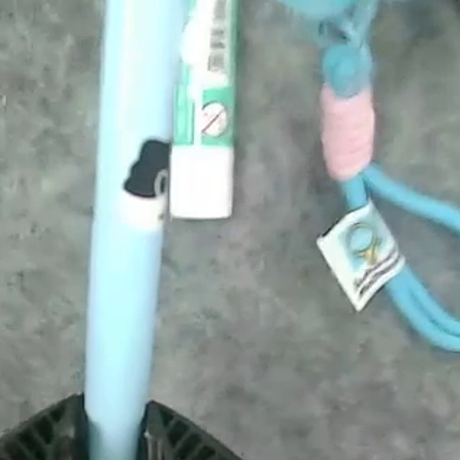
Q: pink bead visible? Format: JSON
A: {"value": true}
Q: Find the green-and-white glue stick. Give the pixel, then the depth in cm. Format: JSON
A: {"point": [207, 91], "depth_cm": 20.0}
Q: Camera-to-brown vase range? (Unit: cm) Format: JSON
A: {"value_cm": null}
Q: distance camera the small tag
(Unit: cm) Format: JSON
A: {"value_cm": 22.7}
